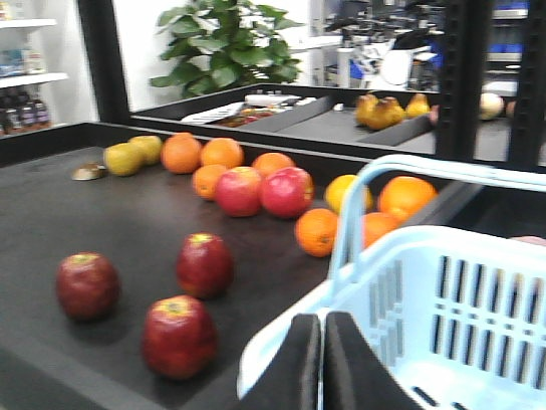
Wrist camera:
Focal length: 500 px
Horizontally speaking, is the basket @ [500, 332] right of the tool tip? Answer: yep
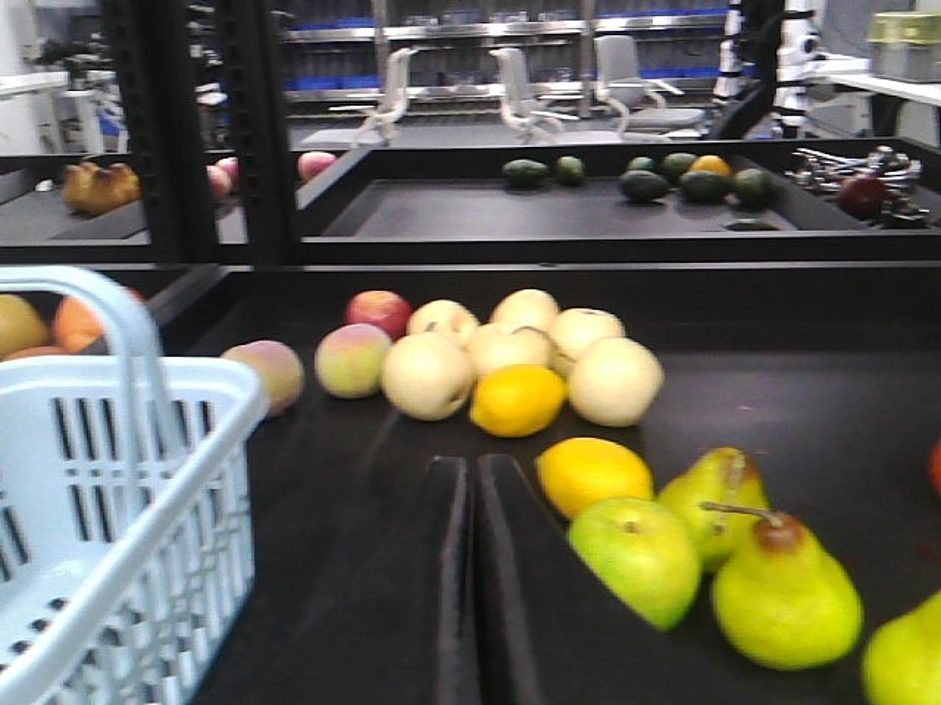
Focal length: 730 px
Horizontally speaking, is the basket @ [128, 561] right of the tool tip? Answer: nope
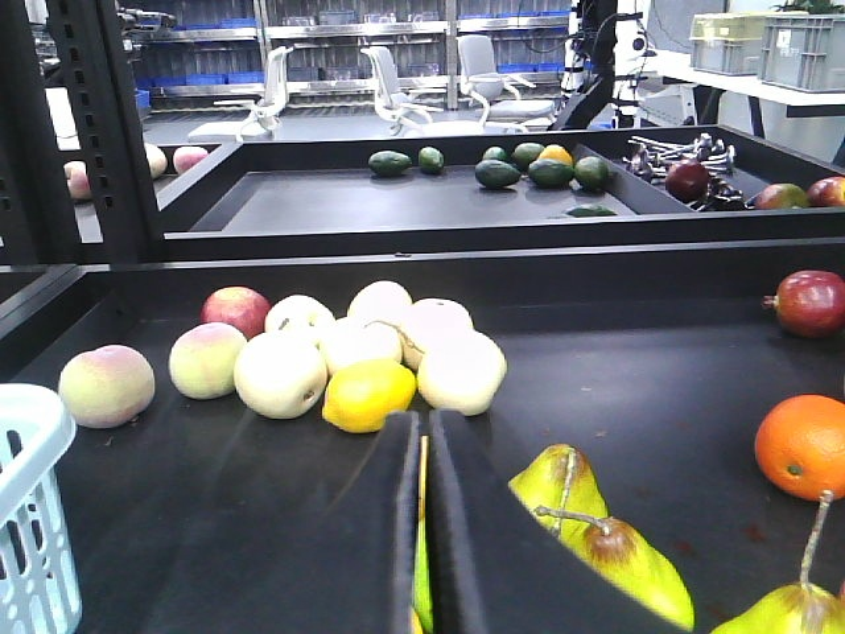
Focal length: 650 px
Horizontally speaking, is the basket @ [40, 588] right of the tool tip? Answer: nope
